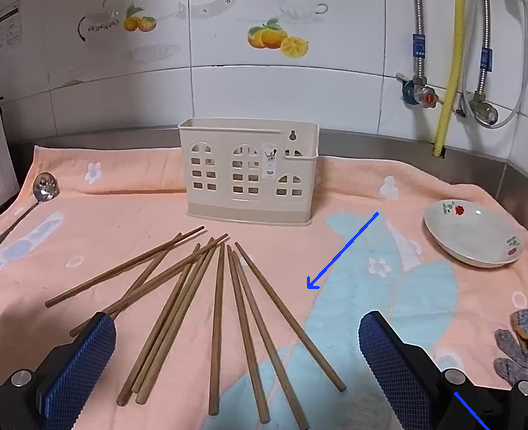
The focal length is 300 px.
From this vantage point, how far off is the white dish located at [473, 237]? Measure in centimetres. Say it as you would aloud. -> Forty-one centimetres.
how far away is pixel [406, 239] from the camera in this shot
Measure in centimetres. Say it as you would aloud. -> Forty-two centimetres.
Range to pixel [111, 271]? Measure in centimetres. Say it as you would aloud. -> Thirty-three centimetres.
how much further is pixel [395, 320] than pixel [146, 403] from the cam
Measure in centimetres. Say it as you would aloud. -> Nine centimetres.
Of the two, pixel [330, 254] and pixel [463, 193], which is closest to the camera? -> Pixel [330, 254].
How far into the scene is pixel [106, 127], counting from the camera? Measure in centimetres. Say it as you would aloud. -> Fifty-three centimetres.
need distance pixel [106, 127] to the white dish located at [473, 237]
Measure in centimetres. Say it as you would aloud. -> Seventy-one centimetres.
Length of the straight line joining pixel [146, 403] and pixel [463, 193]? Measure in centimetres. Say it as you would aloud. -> Fifty-eight centimetres.
